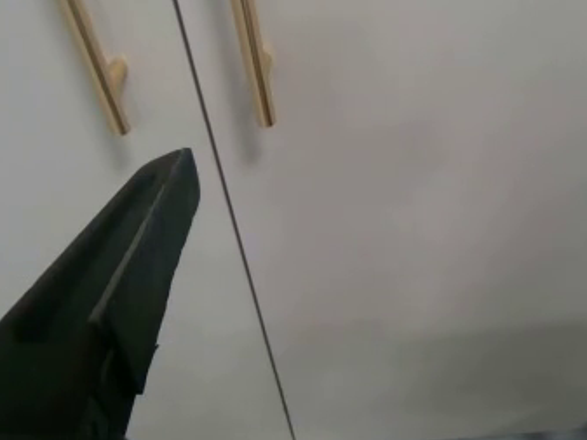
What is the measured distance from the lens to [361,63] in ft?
0.953

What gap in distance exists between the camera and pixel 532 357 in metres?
0.515

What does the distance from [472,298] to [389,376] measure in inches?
5.18

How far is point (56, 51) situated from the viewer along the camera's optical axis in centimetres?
28.8

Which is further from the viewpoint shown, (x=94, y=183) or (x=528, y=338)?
(x=528, y=338)

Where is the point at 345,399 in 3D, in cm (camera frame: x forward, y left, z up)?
(56.1, -5.3, -17.4)

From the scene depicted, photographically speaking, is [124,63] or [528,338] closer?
[124,63]

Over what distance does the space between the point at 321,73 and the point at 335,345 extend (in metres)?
0.267

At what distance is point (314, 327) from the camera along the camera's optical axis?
46.7 centimetres

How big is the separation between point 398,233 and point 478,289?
98 millimetres

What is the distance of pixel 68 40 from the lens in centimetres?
28.4

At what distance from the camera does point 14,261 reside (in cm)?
39.9

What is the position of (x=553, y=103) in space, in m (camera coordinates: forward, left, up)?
(0.307, -0.150, 0.067)

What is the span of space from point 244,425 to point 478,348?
248mm

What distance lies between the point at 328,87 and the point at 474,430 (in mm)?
490

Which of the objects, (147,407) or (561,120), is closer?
(561,120)

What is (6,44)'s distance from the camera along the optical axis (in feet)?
0.938

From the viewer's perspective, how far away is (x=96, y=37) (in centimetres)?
28.4

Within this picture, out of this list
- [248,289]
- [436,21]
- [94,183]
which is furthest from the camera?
[248,289]

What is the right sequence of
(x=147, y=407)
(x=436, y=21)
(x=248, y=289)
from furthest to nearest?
1. (x=147, y=407)
2. (x=248, y=289)
3. (x=436, y=21)

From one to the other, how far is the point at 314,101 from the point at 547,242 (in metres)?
0.210

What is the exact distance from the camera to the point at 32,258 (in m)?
0.398

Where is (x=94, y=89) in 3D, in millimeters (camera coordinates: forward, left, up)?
(293, 97, 65)
